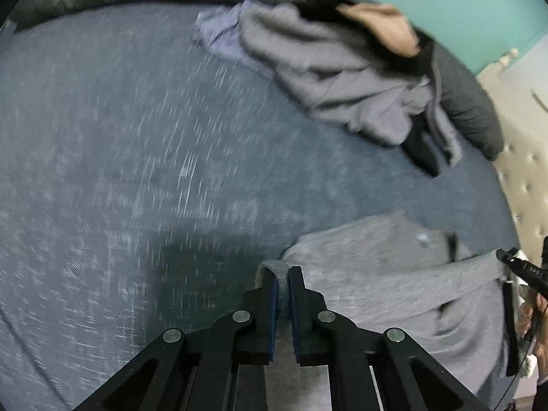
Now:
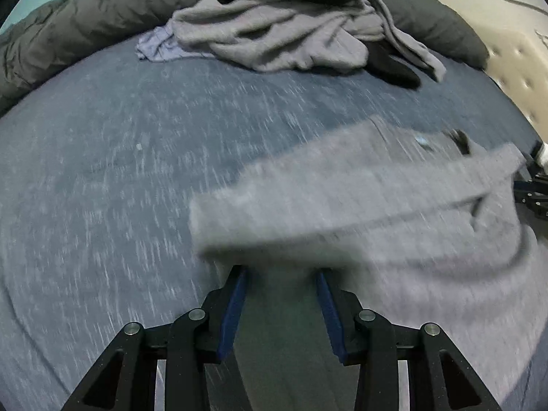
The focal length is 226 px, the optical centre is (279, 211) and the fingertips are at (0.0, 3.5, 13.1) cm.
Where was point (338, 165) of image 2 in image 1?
[360, 257]
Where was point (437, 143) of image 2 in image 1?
[433, 241]
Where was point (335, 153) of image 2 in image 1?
[361, 244]
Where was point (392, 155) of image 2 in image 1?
[397, 251]
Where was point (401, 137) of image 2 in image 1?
[408, 233]
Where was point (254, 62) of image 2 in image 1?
[313, 106]
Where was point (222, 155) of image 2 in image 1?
[269, 218]
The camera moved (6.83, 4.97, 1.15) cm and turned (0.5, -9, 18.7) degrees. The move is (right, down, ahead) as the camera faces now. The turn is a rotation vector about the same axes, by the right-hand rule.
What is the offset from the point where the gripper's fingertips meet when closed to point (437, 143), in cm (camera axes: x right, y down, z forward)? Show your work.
In image 1: (433, 241)
Lens distortion: significant, but it mostly cancels in the depth
Corrected for the turn = (433, 241) rotated by (-0.5, 9, -18.7) degrees = (493, 183)
Disparity in x = 493 − 437 = 56 px
Pixels from centre = 493 − 279 = 214 px
Depth = (focal length × move right − pixels from centre × move ahead) / disparity = (226 × 6.83 − 214 × 1.15) / 56 = (1543.58 − 246.1) / 56 = 1297.48 / 56 = 23.2 cm
Right of the camera ≈ 20.6 cm
Down from the camera ≈ -8.9 cm
Offset = (right, down, depth) − fingertips = (20.6, -8.9, 23.2) − (0.0, 3.5, 13.1) = (20.6, -12.4, 10.1) cm
Between the fingers? no
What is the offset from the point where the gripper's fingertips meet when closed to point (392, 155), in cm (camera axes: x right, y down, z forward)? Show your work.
In image 1: (397, 251)
Lens distortion: too large to triangulate
Depth by eye ≈ 17.7 cm
Right of the camera ≈ 9.9 cm
Down from the camera ≈ -5.0 cm
Offset = (right, down, depth) − fingertips = (9.9, -5.0, 17.7) − (0.0, 3.5, 13.1) = (9.9, -8.5, 4.6) cm
Between the fingers? no
